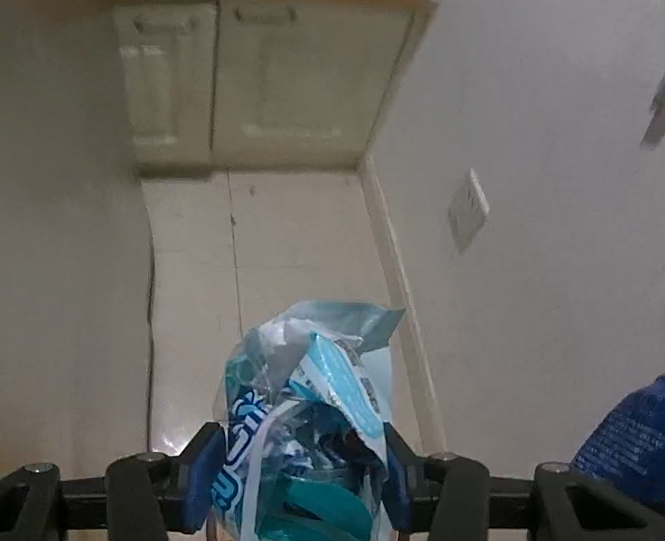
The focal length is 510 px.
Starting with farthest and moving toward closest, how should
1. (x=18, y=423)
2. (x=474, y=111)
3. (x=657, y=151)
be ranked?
(x=474, y=111), (x=657, y=151), (x=18, y=423)

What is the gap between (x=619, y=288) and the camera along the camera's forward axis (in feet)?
1.563

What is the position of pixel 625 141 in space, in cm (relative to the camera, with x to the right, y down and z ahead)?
(30.3, -13.9, 45.5)

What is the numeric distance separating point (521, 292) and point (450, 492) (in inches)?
23.85

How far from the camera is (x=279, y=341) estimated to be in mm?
147

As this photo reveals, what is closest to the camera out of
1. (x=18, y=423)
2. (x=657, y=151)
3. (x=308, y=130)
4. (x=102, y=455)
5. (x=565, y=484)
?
(x=565, y=484)

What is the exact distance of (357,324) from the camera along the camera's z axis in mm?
160

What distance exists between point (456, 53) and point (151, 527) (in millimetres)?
839

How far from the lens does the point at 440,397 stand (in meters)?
0.872

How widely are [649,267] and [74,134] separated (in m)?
0.598

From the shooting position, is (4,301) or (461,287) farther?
(461,287)

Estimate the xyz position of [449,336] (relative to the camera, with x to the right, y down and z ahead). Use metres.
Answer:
(0.198, 0.108, 0.843)

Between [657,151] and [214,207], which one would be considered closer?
[657,151]

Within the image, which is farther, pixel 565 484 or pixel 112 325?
pixel 112 325

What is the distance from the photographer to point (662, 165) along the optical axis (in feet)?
1.346

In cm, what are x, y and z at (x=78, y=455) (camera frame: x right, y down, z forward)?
(-23.6, 16.9, 41.2)

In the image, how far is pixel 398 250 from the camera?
3.369 ft

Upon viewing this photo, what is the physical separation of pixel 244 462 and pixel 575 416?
0.529 m

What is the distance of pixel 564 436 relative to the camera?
1.818 ft

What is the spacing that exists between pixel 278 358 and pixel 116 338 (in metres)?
0.546

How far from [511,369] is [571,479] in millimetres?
627

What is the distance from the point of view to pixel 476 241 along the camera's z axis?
2.477ft

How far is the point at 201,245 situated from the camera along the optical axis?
1025 millimetres
